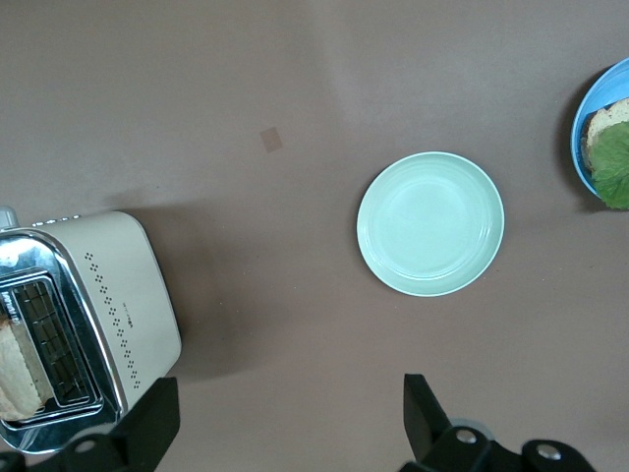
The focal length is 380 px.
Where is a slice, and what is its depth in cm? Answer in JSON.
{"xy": [15, 369], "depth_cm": 39.0}
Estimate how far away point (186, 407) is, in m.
0.611
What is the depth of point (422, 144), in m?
0.517
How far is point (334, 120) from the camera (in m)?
0.515
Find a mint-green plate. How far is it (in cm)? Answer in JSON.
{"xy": [431, 222], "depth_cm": 53.0}
